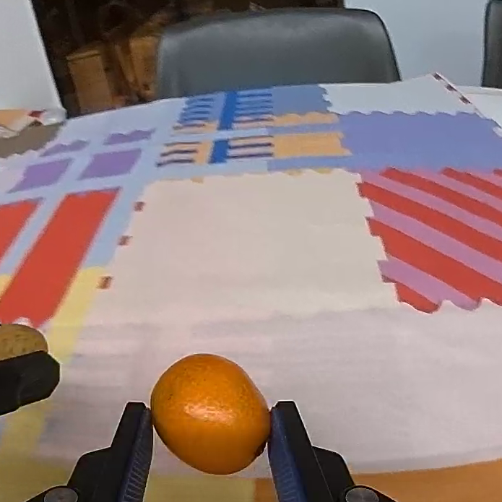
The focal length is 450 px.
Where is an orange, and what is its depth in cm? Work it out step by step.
Location: (209, 412)
Edges: (166, 369), (255, 458)
Size in pixels = √((255 − 166)² + (458 − 369)²) = 126 px
Physical size ≈ 3.4 cm
Distance from the camera = focal length × physical size ÷ size in pixels = 450 × 3.4 ÷ 126 = 12.1 cm
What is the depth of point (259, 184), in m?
0.37
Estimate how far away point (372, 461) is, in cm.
17.9
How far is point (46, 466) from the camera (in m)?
0.20
